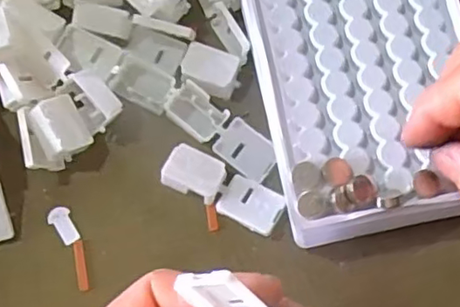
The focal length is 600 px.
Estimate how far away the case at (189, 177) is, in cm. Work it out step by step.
Edge pixels: (166, 159), (222, 186)
True size: about 2.7 cm
Apparent size = sqrt((222 - 166)^2 + (186 - 159)^2) = 62 px
Distance from the camera = focal length * true size / apparent size = 600 * 2.7 / 62 = 26.1 cm
